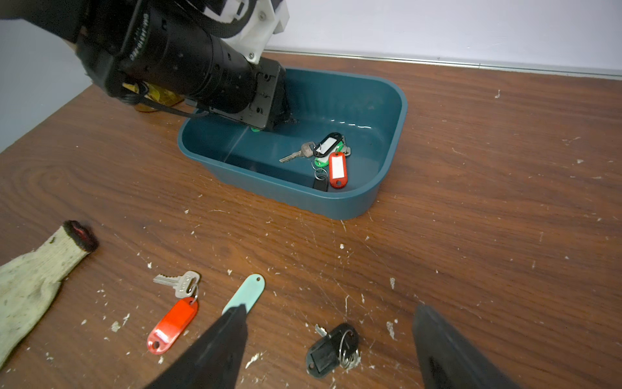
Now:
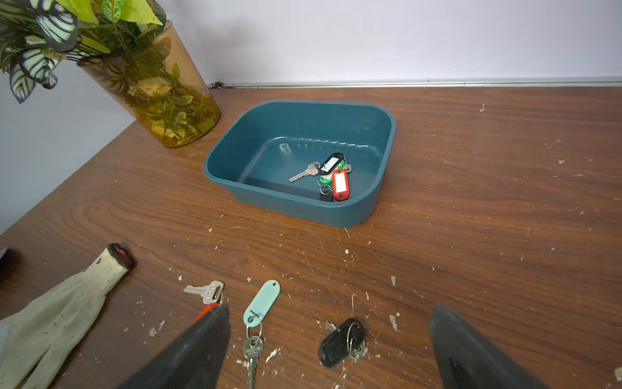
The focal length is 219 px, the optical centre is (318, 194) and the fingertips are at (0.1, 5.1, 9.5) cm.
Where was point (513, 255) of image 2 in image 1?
[524, 262]
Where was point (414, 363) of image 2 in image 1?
[412, 376]
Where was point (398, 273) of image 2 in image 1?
[398, 274]
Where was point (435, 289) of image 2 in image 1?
[437, 295]
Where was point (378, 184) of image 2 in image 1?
[384, 176]
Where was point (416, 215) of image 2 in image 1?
[420, 210]
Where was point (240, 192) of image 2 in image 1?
[221, 172]
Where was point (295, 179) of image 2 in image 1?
[286, 160]
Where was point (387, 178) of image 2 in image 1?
[391, 167]
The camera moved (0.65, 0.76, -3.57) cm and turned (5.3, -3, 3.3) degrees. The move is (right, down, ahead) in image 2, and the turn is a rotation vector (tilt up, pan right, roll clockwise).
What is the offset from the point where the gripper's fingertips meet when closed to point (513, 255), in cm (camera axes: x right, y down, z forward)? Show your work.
Same point in image 1: (524, 262)
Lens distortion: small
With the camera's turn undone = (524, 262) rotated by (-5.3, 3, -3.3) degrees = (559, 276)
Parallax in x = 559 - 513 = 46 px
Pixels from centre = 559 - 318 = 241 px
Depth = (focal length * move right - pixels from centre * move ahead) / parallax = (219 * 0.65 - 241 * (-3.57)) / 46 = (142.35 - (-860.37)) / 46 = 1002.72 / 46 = 21.8 cm
Right of the camera ≈ 19.5 cm
Down from the camera ≈ 5.7 cm
Offset = (right, down, depth) - fingertips = (19.5, 5.7, 21.8) - (0.1, 5.1, 9.5) = (19.4, 0.6, 12.3) cm
Between the fingers? no
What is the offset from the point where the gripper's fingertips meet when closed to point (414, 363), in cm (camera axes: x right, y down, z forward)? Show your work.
Same point in image 1: (412, 376)
Lens distortion: small
With the camera's turn undone = (412, 376) rotated by (-5.3, 3, -3.3) degrees = (447, 412)
Parallax in y = 412 - 363 = 49 px
Pixels from centre = 412 - 194 = 218 px
Depth = (focal length * move down - pixels from centre * move ahead) / parallax = (219 * 0.76 - 218 * (-3.57)) / 49 = (166.44 - (-778.26)) / 49 = 944.7 / 49 = 19.3 cm
Right of the camera ≈ 8.5 cm
Down from the camera ≈ 13.9 cm
Offset = (right, down, depth) - fingertips = (8.5, 13.9, 19.3) - (0.1, 5.1, 9.5) = (8.4, 8.8, 9.8) cm
Between the fingers? no
